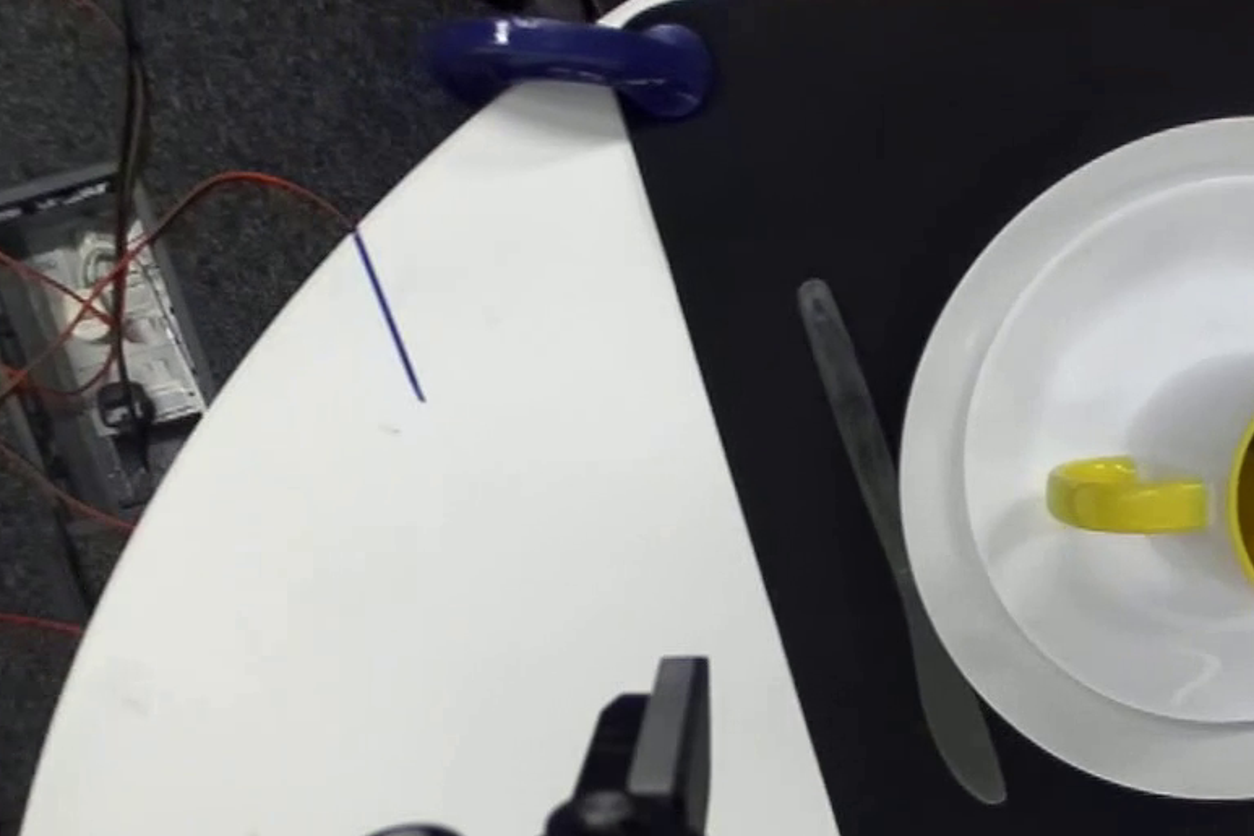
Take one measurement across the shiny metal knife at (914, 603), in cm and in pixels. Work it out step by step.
True span ≈ 21.5 cm
Edges: (802, 284), (984, 802)
Span in the image = √((984 − 802)² + (802 − 284)²) = 549 px
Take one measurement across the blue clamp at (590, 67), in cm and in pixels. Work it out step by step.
True span ≈ 9.6 cm
Edges: (426, 59), (711, 73)
Span in the image = √((711 − 426)² + (73 − 59)²) = 285 px
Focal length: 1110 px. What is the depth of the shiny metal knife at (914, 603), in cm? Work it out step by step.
Distance from the camera = focal length × true span ÷ span in the image = 1110 × 21.5 ÷ 549 = 43.5 cm
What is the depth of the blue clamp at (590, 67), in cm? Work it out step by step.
Distance from the camera = focal length × true span ÷ span in the image = 1110 × 9.6 ÷ 285 = 37.4 cm
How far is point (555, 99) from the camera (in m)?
0.393
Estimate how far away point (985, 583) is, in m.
0.405
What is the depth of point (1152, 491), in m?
0.322
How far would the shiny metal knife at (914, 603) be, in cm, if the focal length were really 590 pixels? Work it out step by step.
Distance from the camera = focal length × true span ÷ span in the image = 590 × 21.5 ÷ 549 = 23.1 cm
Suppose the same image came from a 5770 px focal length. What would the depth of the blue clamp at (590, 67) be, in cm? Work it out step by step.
Distance from the camera = focal length × true span ÷ span in the image = 5770 × 9.6 ÷ 285 = 194.4 cm
